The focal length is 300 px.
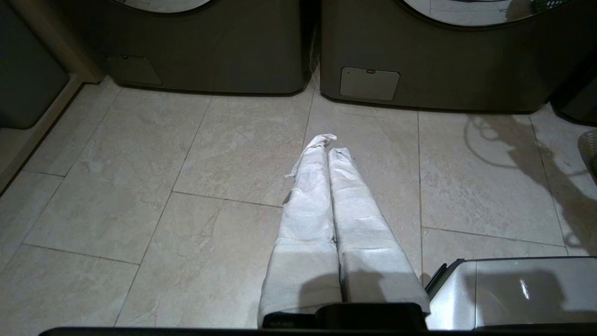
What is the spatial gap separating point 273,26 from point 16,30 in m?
0.73

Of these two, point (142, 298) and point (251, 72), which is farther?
point (251, 72)

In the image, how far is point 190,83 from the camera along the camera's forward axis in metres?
1.01

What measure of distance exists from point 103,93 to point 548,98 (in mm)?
1455

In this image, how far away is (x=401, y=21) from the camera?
27.81 inches

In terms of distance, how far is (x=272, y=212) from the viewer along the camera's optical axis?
0.81m

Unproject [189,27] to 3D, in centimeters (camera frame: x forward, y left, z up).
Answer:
(81.5, 29.1, 39.4)

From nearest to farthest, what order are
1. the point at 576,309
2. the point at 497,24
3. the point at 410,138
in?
the point at 576,309 → the point at 497,24 → the point at 410,138

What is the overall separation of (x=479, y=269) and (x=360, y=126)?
57.4 centimetres

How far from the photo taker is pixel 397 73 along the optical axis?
2.759 feet

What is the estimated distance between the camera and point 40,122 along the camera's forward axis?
0.96 m

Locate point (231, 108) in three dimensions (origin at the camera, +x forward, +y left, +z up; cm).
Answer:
(101.6, 22.0, 21.3)

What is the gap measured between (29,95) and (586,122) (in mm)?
1676

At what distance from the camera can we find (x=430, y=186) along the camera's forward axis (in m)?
0.82

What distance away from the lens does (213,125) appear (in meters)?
0.98

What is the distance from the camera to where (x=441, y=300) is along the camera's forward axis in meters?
0.45

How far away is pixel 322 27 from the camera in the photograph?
795 millimetres

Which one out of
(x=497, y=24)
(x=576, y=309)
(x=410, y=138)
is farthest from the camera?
(x=410, y=138)

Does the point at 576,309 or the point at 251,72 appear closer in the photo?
the point at 576,309

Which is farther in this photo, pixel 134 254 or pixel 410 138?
pixel 410 138

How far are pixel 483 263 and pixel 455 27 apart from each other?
537 millimetres

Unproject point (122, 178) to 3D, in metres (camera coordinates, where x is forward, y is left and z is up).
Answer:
(0.896, 0.520, -0.019)

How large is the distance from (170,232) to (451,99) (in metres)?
0.89
